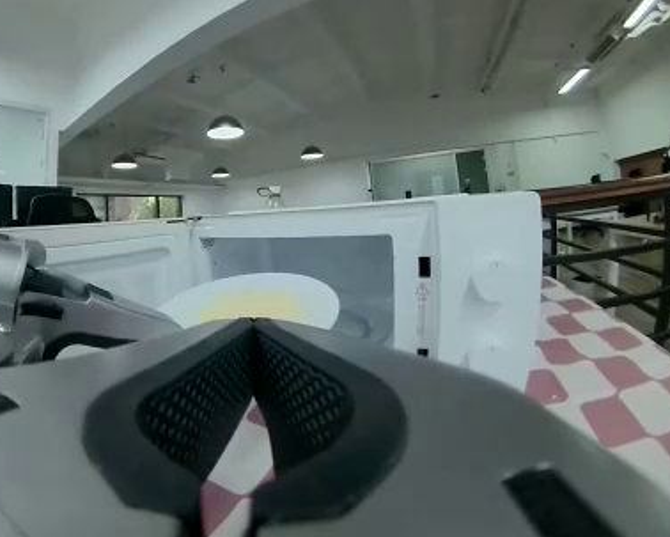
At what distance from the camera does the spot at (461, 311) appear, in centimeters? 26.2 centimeters
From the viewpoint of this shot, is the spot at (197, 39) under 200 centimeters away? yes
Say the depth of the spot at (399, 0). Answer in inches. 84.6 inches
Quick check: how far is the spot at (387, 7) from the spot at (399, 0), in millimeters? 172 millimeters
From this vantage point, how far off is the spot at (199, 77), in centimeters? 277.2 centimeters
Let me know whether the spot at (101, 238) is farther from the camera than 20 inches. no
